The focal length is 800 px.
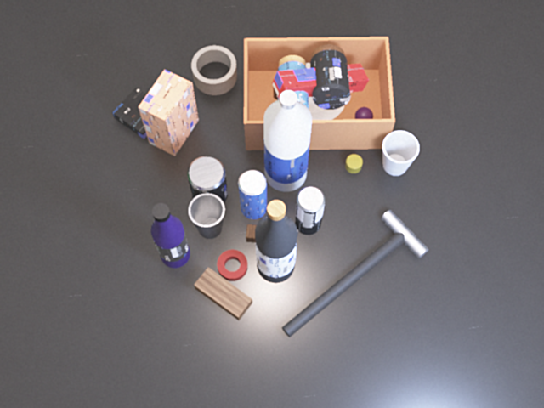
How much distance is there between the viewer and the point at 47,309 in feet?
5.17

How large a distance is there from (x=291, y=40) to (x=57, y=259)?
2.156 ft

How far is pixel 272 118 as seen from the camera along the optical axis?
4.749 feet

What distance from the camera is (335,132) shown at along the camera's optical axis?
163.8cm

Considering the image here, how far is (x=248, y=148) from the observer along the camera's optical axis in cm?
170.2

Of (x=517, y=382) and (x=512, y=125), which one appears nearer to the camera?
(x=517, y=382)

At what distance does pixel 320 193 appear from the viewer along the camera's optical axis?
1.53m

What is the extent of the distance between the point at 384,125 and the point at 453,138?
19.5cm

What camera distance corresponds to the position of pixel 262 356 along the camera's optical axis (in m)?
1.54

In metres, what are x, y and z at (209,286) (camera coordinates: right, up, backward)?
(-0.122, -0.161, -1.566)

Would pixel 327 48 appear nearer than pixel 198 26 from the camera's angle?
Yes

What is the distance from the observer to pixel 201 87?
1.75 metres

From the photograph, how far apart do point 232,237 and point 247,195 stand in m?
0.14

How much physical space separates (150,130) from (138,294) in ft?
1.10

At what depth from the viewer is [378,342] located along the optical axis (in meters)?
1.55

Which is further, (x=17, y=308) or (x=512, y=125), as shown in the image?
(x=512, y=125)

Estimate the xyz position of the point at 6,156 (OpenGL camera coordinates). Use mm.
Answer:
(-563, 100, -1705)
